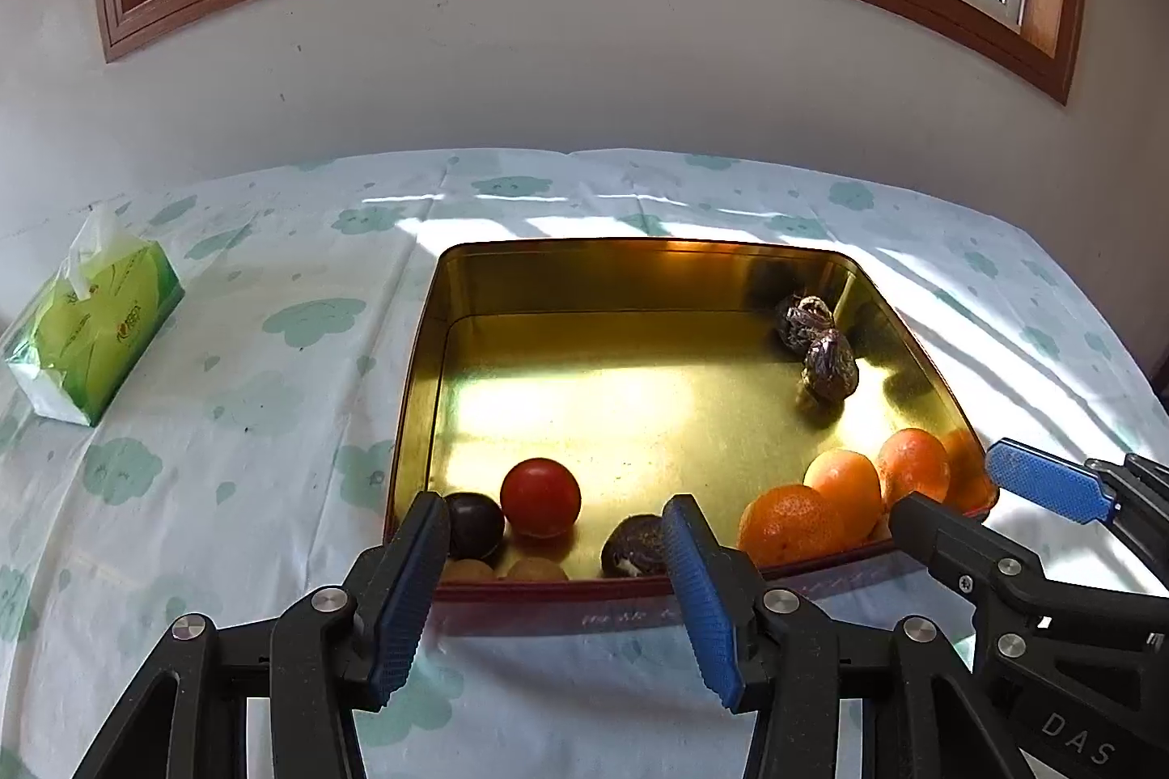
**Question:** Could you tell me whether the red tomato located at (539,492) would fit into a gap 41 millimetres wide? (Y/N)
**Answer:** Y

**Question:** Is it the red tomato located at (539,492) or the gold tin tray located at (637,364) that's farther from the camera?
**Answer:** The gold tin tray

**Question:** distance camera the dark round fruit located at (476,518)
Say it as you would aloud.
**Answer:** One hundred seventy-two millimetres

